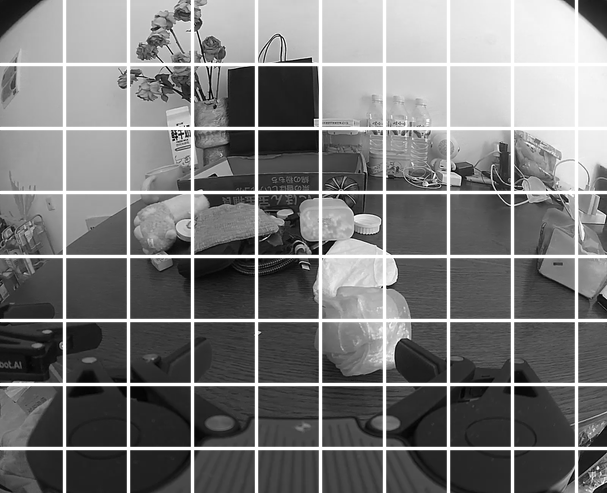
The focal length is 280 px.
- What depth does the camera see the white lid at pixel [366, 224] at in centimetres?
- about 37.4 centimeters
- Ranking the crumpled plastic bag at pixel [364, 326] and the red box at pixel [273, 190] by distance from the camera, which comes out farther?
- the red box
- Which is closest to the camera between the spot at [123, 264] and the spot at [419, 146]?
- the spot at [123, 264]
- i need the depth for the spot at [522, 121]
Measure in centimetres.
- about 58.8 centimeters
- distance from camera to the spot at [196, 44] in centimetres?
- about 64.6 centimeters
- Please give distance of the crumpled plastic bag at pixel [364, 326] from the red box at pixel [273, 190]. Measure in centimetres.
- about 33.4 centimeters
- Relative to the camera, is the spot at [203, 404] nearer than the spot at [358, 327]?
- yes
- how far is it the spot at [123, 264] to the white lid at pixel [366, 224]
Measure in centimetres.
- about 34.7 centimeters
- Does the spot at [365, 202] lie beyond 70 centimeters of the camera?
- no
